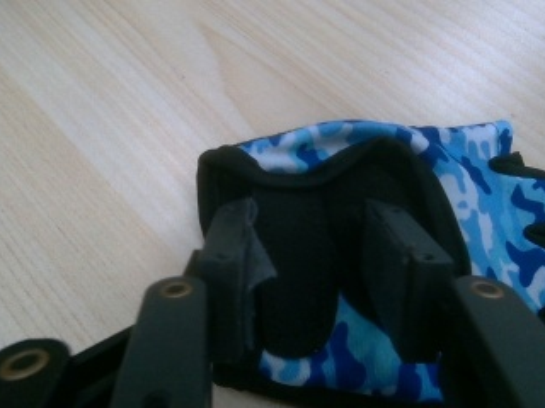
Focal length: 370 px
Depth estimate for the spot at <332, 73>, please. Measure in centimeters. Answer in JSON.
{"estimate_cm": 14.7}

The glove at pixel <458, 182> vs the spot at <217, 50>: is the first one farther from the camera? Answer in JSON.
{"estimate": false}

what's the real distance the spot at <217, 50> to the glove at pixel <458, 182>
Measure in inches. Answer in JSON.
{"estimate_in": 4.0}

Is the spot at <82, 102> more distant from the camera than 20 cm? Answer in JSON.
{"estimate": false}

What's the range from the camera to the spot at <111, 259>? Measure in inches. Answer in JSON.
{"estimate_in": 4.4}

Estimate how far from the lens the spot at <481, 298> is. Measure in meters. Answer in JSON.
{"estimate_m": 0.063}

